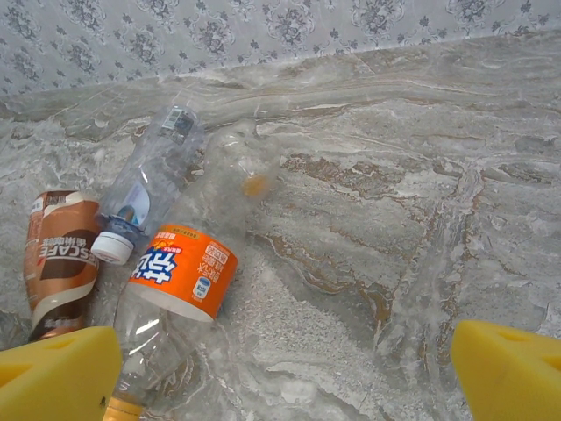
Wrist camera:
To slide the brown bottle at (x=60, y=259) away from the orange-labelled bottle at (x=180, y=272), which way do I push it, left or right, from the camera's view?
left

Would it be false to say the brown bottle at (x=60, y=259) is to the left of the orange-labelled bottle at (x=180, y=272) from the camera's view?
no

